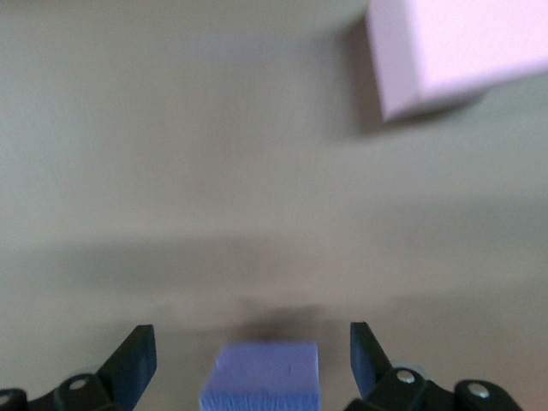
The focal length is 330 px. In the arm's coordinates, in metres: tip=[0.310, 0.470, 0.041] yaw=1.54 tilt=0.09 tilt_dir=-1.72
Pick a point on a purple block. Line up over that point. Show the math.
Purple block: pixel (261, 377)
Spot straight below the gripper: (264, 294)
Gap right in the picture ~ 0.004 m
Gap up in the picture ~ -0.024 m
Picture right, in the arm's axes = (cos(yaw), sin(yaw)) = (cos(1.54), sin(1.54)) = (0.031, 1.000)
Picture up, in the arm's axes = (-sin(yaw), cos(yaw)) = (-1.000, 0.031)
Move = gap right * picture right + gap up * picture up = 0.004 * (0.031, 1.000) + (-0.024) * (-1.000, 0.031) = (0.024, 0.003) m
Goal = tip + move = (0.310, 0.470) + (0.024, 0.003) = (0.334, 0.473) m
Length of the move = sqrt(0.024**2 + 0.003**2) = 0.024 m
Lined up to begin with (within 0.02 m)? 0.024 >= 0.02, so no
